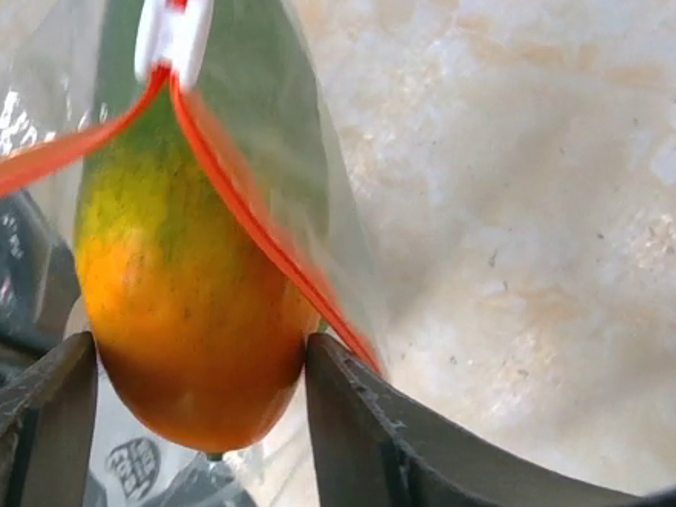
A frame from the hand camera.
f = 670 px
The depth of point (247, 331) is 12.6 cm.
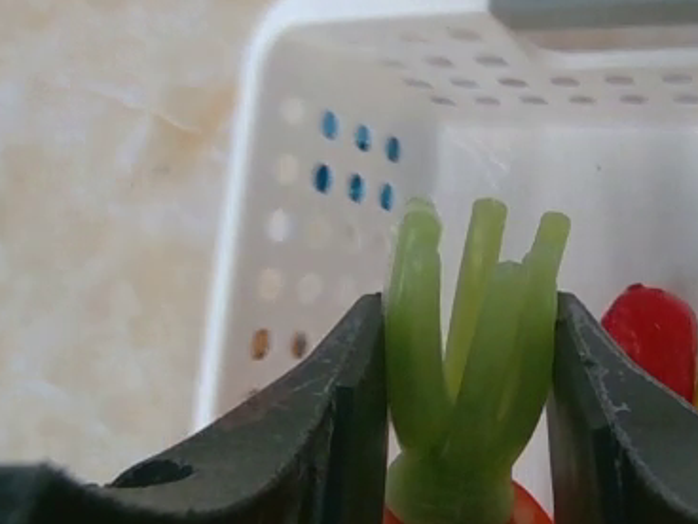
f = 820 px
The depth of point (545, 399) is 13.1 cm.
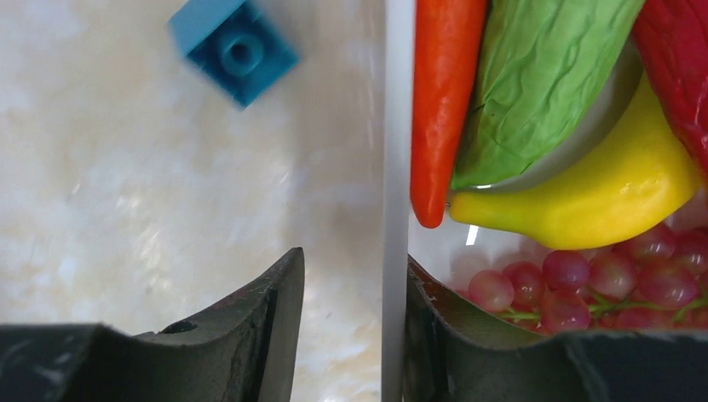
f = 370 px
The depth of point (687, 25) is 11.9 cm.
